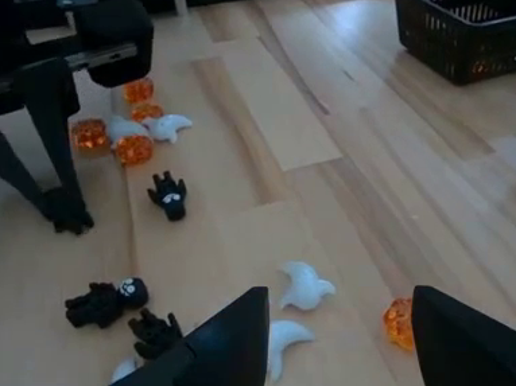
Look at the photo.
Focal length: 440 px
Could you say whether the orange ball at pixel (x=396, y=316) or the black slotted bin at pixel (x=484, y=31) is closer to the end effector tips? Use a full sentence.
Between the black slotted bin at pixel (x=484, y=31) and the orange ball at pixel (x=396, y=316), the end-of-arm tool is nearest to the orange ball.
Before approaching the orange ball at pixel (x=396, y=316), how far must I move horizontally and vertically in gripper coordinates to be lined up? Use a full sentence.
The in-plane displacement from the gripper axis to the orange ball at pixel (x=396, y=316) amounts to 33 mm right and 49 mm down.
